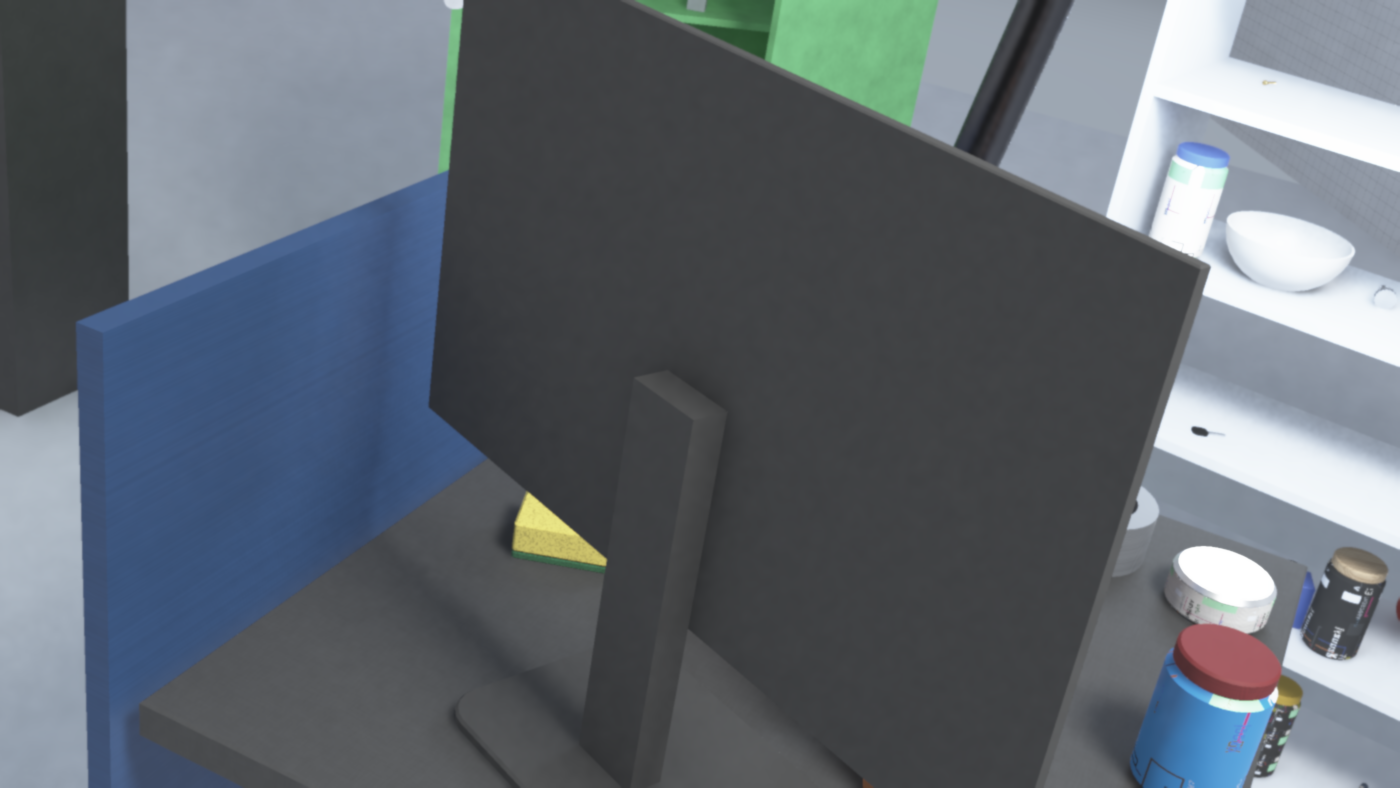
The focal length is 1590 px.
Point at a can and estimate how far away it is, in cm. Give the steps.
Pixel: (1220, 589)
Opposite edges: (1169, 573), (1271, 607)
Apparent span = √((1271 - 1169)² + (607 - 573)²) = 108 px
Real span ≈ 8.3 cm
Distance from the camera = focal length × real span / apparent span = 1590 × 8.3 / 108 = 122.2 cm
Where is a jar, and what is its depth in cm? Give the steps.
Pixel: (1206, 710)
Opposite edges: (1152, 695), (1262, 733)
Apparent span = √((1262 - 1152)² + (733 - 695)²) = 116 px
Real span ≈ 7.3 cm
Distance from the camera = focal length × real span / apparent span = 1590 × 7.3 / 116 = 100.1 cm
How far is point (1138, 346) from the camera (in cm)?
67.7
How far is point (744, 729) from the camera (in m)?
1.08
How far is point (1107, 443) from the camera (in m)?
0.70
